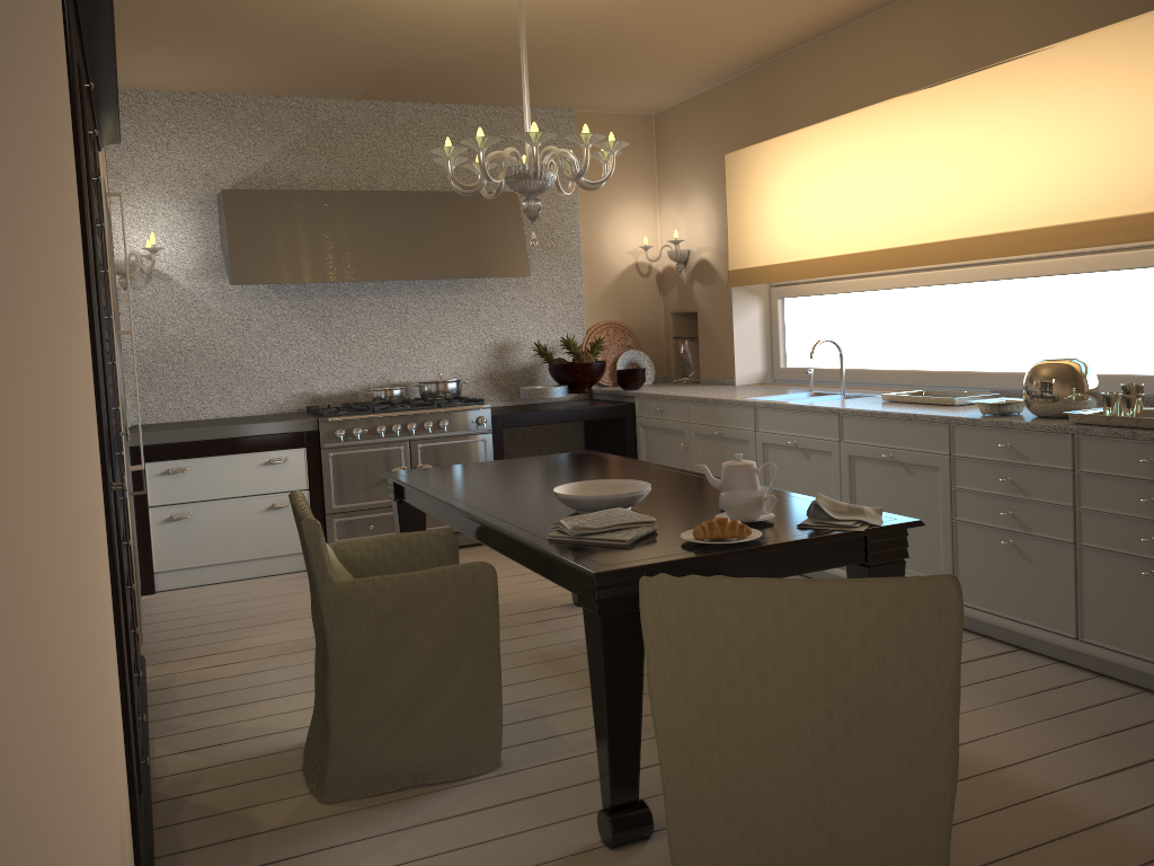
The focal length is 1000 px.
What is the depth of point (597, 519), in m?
2.532
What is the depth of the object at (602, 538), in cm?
252.3
